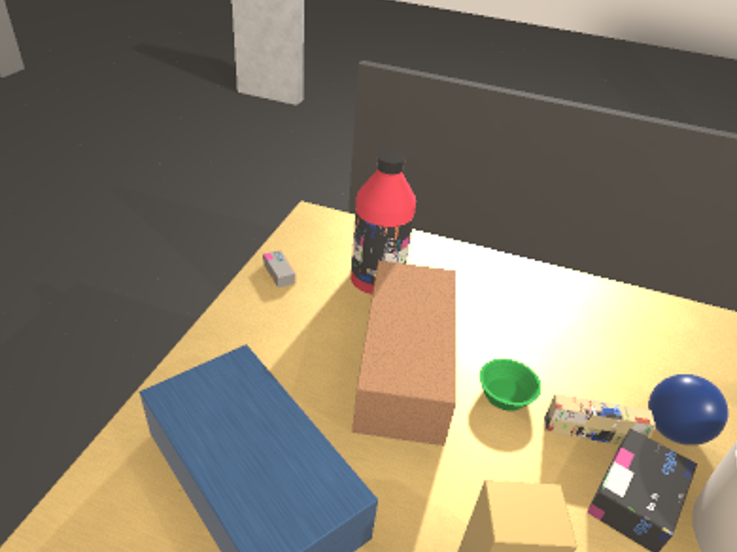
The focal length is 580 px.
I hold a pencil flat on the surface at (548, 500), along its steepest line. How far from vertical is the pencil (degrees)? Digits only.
90

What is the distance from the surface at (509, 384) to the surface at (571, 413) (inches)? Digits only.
3

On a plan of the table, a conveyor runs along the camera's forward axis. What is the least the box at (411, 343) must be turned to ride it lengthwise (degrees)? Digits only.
3

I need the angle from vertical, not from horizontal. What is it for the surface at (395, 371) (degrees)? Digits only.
90

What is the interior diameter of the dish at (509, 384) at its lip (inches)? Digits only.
2

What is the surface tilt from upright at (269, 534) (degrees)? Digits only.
90

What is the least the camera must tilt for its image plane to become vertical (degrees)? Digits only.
38

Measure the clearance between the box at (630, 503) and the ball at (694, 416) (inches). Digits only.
1

